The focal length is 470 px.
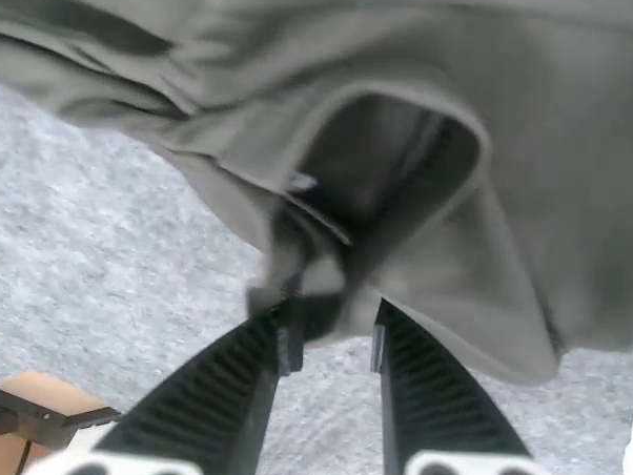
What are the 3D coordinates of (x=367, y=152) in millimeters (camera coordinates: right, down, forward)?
(14, -23, 126)

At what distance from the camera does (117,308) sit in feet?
0.638

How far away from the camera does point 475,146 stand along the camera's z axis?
0.386 feet

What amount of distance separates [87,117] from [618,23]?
137mm

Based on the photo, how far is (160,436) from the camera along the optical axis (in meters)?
0.083

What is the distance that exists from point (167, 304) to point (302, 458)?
0.117 meters

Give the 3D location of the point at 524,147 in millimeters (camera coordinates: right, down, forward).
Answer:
(55, -24, 124)

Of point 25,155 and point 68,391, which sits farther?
point 68,391

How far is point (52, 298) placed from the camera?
198 mm

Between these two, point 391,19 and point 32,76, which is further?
point 32,76

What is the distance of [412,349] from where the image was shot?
0.358 feet

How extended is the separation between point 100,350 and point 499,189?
18.0 cm

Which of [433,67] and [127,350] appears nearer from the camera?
[433,67]

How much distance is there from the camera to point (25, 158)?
155mm

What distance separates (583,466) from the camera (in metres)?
0.212

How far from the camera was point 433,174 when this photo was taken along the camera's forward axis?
12.4cm

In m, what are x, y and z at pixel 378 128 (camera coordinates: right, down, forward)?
(0.016, -0.028, 0.122)

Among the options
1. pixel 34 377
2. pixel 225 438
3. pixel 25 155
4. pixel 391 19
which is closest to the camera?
pixel 225 438

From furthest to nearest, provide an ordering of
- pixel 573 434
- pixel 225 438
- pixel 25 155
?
pixel 573 434 → pixel 25 155 → pixel 225 438

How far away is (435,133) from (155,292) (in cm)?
12.2

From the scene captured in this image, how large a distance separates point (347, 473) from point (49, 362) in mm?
157

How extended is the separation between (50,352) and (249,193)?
153mm

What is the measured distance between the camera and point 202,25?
116mm
